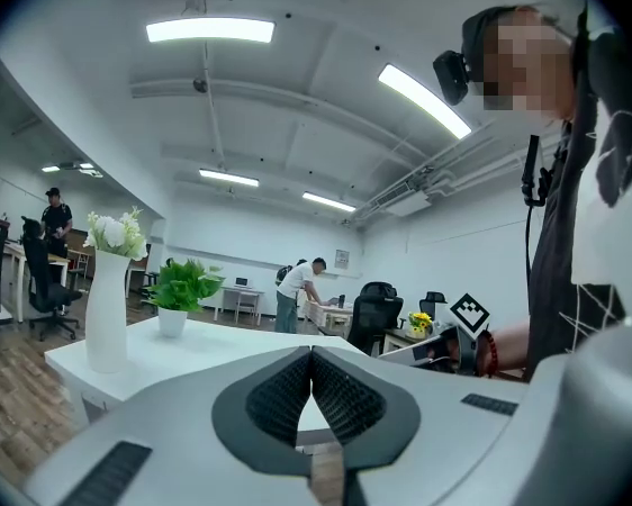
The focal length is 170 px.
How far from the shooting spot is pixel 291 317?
2.371 metres

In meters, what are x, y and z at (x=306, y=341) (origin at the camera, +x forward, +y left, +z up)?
(0.700, 0.040, -0.393)

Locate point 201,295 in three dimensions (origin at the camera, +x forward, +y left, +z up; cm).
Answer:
(44.7, 34.7, -12.7)

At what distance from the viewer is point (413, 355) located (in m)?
0.207

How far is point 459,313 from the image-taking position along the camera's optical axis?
0.215m

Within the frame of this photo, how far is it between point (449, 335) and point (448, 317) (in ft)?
0.130

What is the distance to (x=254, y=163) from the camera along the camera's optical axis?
3227mm

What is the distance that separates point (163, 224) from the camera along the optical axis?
331.8 cm

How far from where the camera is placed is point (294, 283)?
7.838ft

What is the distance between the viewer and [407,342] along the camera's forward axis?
3.232ft

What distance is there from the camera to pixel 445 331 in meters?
0.206

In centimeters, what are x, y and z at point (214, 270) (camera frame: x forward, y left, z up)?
(50.4, 33.4, -5.6)

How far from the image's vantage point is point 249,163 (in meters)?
3.189
